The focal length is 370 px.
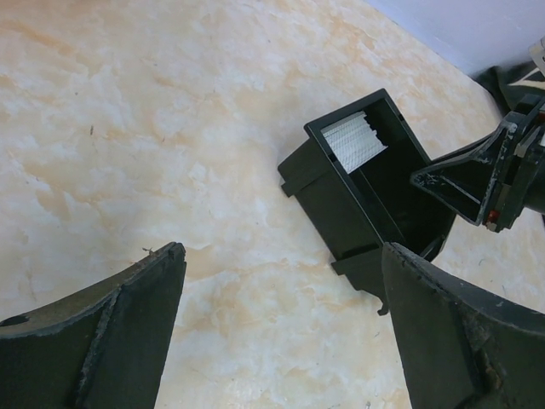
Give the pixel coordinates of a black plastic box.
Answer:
[367, 183]

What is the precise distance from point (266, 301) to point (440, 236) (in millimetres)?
195

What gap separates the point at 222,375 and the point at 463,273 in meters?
0.324

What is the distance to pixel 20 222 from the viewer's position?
0.251 metres

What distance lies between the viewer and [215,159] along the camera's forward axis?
33.7 centimetres

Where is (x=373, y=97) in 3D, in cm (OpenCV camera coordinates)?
(9.7, -10.3, 35.2)

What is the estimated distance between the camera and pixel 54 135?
279 mm

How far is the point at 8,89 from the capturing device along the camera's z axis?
0.903 ft

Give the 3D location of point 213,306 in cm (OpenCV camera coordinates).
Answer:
(-4.7, 8.1, 29.3)

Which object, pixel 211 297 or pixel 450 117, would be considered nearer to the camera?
pixel 211 297

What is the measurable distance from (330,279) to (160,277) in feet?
0.834

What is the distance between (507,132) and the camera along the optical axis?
0.859ft

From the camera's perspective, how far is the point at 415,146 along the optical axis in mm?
357

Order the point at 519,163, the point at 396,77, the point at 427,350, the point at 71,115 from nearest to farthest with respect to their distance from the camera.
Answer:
the point at 427,350, the point at 519,163, the point at 71,115, the point at 396,77

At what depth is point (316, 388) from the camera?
0.310 meters

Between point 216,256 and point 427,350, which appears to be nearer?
point 427,350

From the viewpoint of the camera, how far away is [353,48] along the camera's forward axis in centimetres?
49.3

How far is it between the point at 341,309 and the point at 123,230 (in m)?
0.207
